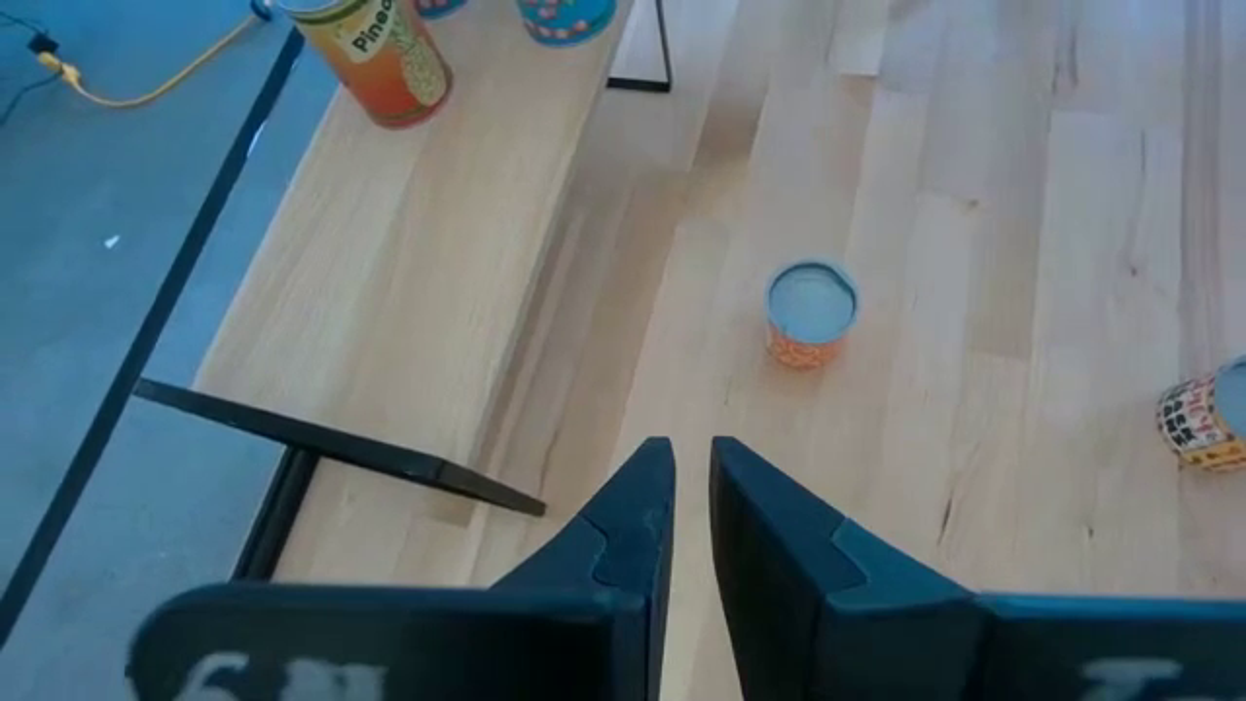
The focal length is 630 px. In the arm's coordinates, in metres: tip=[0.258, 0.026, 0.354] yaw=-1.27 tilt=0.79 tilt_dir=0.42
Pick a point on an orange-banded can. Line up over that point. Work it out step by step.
Orange-banded can: at (370, 37)
Spot straight below the gripper: (708, 603)
Error right in the picture ≈ -0.178 m
Error up in the picture ≈ 0.295 m
Picture right, in the arm's axes = (cos(yaw), sin(yaw)) = (cos(-1.27), sin(-1.27)) = (0.296, -0.955)
Picture up, in the arm's axes = (-sin(yaw), cos(yaw)) = (0.955, 0.296)
Move = error right · picture right + error up · picture up = -0.178 · (0.296, -0.955) + 0.295 · (0.955, 0.296) = (0.229, 0.257) m
Goal = tip + move = (0.258, 0.026) + (0.229, 0.257) = (0.487, 0.283) m
Length of the move = √(0.229² + 0.257²) = 0.344 m
Lined up already (within 0.02 m)? 0.344 ≥ 0.02, so no
